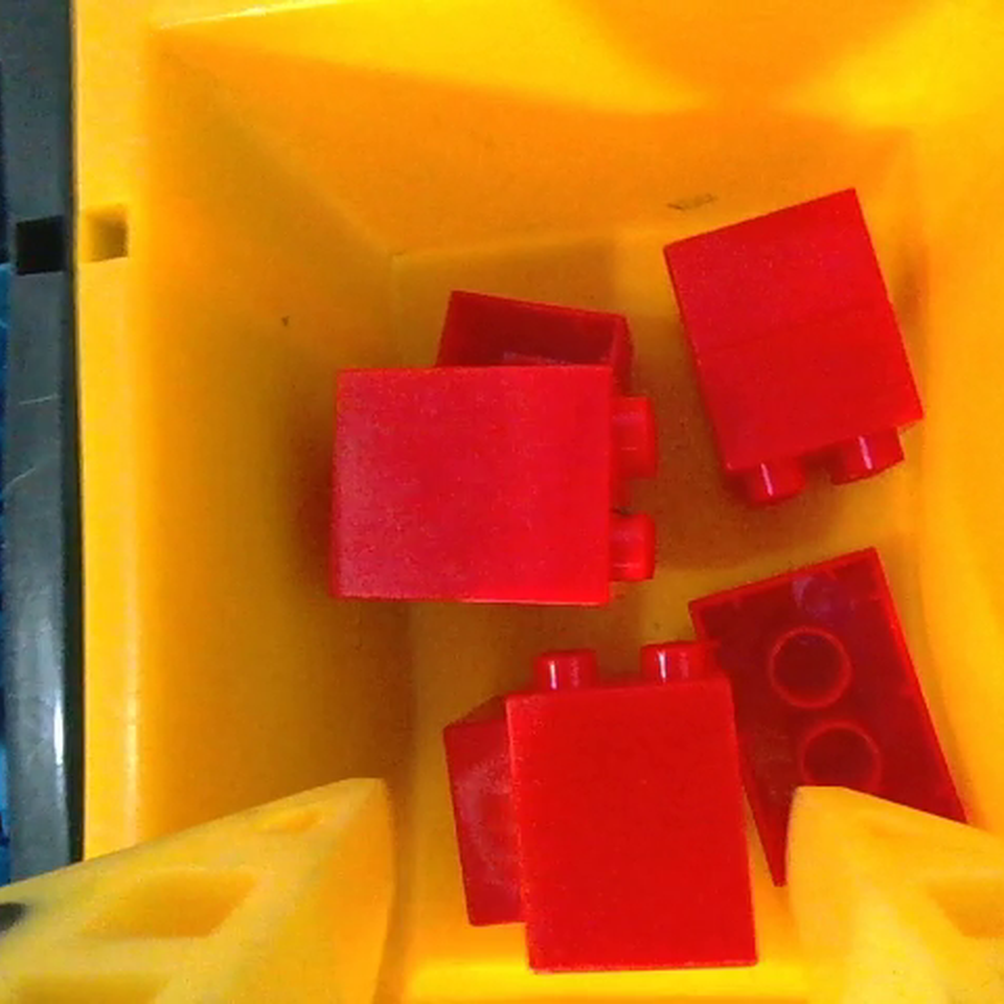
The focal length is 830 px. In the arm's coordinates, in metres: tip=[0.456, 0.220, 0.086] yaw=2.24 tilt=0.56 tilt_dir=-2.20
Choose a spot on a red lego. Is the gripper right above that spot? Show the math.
Red lego: at (781, 291)
Going straight down, the gripper lands at: (616, 789)
Error right in the image ≈ 0.023 m
Error up in the image ≈ 0.073 m
Image right, in the arm's axes = (cos(yaw), sin(yaw)) = (cos(2.24), sin(2.24)) = (-0.620, 0.784)
Image up, in the arm's axes = (-sin(yaw), cos(yaw)) = (-0.784, -0.620)
Move = error right · image right + error up · image up = 0.023 · (-0.620, 0.784) + 0.073 · (-0.784, -0.620) = (-0.071, -0.027) m
New position = tip + move = (0.456, 0.220) + (-0.071, -0.027) = (0.385, 0.193) m
Length of the move = √((-0.071)² + (-0.027)²) = 0.076 m
Lined up (within 0.02 m)? 0.076 ≥ 0.02, so no
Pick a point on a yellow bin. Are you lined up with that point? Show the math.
Yellow bin: at (302, 168)
Going straight down, the gripper lands at: (616, 789)
Error right in the image ≈ -0.048 m
Error up in the image ≈ 0.090 m
Image right, in the arm's axes = (cos(yaw), sin(yaw)) = (cos(2.24), sin(2.24)) = (-0.620, 0.784)
Image up, in the arm's axes = (-sin(yaw), cos(yaw)) = (-0.784, -0.620)
Move = error right · image right + error up · image up = -0.048 · (-0.620, 0.784) + 0.090 · (-0.784, -0.620) = (-0.041, -0.093) m
New position = tip + move = (0.456, 0.220) + (-0.041, -0.093) = (0.415, 0.127) m
Length of the move = √((-0.041)² + (-0.093)²) = 0.102 m
Lined up (within 0.02 m)? 0.102 ≥ 0.02, so no
